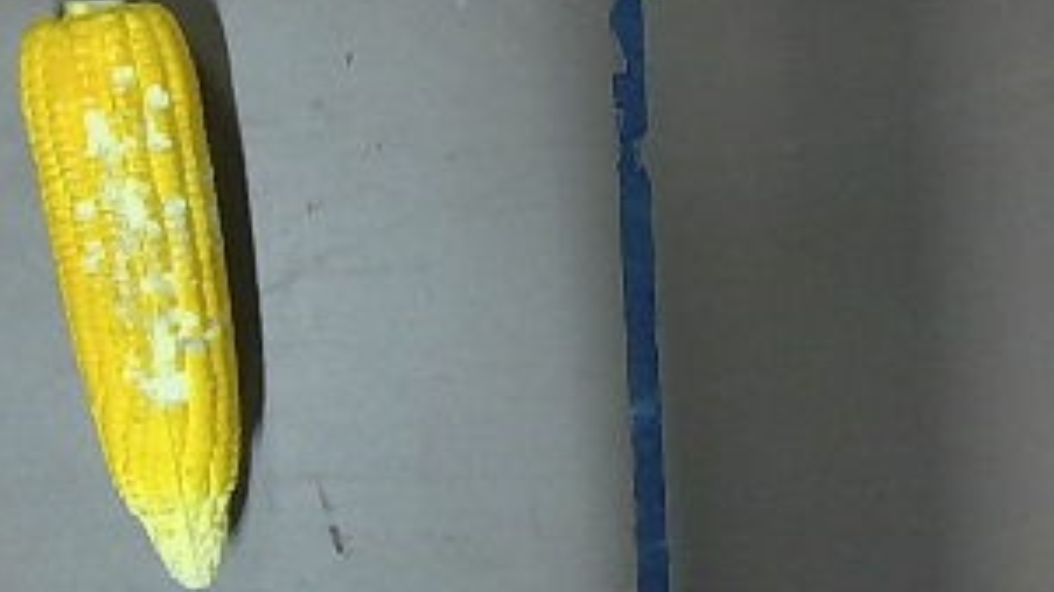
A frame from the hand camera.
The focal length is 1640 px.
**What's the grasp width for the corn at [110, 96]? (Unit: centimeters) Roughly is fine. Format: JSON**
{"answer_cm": 5}

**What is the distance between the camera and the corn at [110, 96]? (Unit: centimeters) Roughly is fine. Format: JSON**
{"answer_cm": 46}

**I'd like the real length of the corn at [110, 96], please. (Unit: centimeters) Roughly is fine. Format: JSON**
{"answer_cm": 18}

